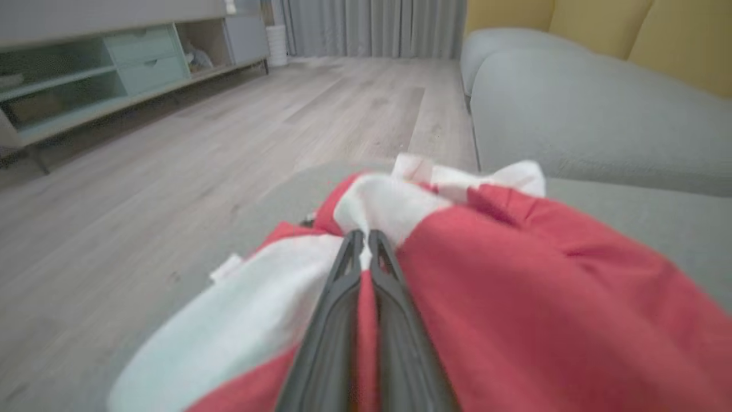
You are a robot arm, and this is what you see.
Point column 135, row 264 sits 74.0cm from the camera.
The picture puts point column 87, row 351 at a depth of 54.6cm.
The direct distance between point column 388, row 103 and point column 135, row 264 works out to 158.7cm.
